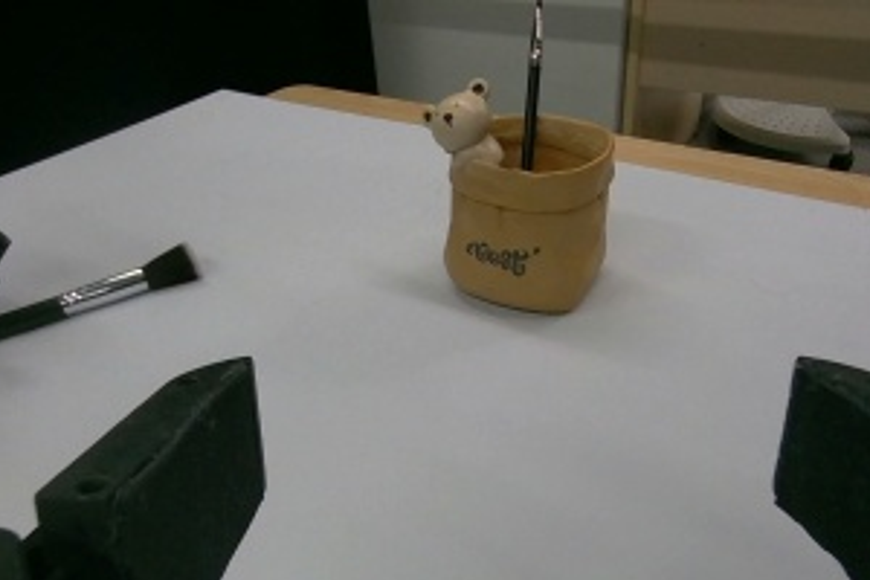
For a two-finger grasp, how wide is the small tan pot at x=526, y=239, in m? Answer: 0.073 metres
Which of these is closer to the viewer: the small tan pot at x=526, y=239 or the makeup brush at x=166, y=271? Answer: The small tan pot
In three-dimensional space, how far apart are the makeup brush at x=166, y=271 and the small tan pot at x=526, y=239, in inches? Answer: 8.3 inches
